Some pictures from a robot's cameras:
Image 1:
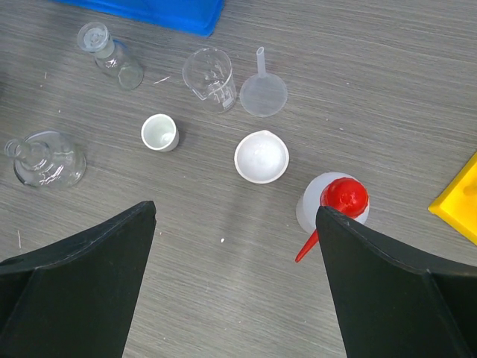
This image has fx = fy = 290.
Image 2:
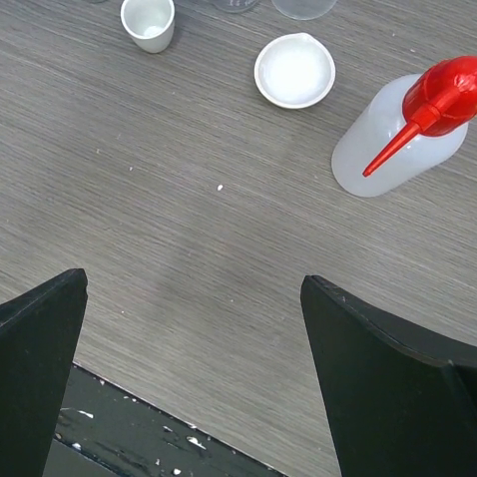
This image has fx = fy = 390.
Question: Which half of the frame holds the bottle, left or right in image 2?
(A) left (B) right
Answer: B

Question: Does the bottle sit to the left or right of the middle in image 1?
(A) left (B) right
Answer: A

